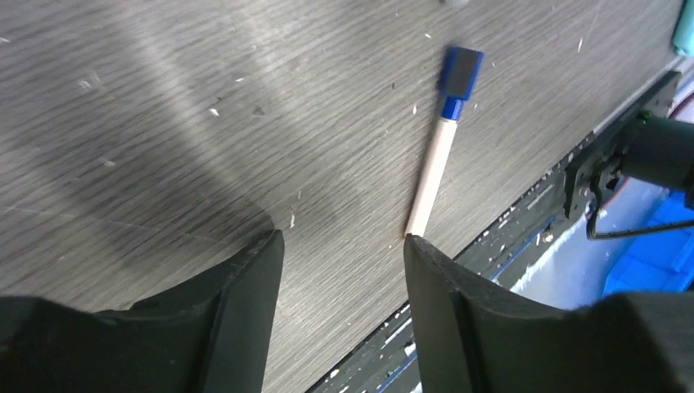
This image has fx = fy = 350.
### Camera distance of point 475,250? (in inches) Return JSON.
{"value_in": 10.7}

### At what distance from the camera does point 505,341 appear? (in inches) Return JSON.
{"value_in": 2.1}

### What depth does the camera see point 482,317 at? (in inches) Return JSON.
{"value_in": 2.4}

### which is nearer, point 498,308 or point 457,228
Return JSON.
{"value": "point 498,308"}

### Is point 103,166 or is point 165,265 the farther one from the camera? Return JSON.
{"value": "point 165,265"}

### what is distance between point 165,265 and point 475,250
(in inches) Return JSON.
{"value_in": 8.6}

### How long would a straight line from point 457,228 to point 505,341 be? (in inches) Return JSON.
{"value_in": 7.7}

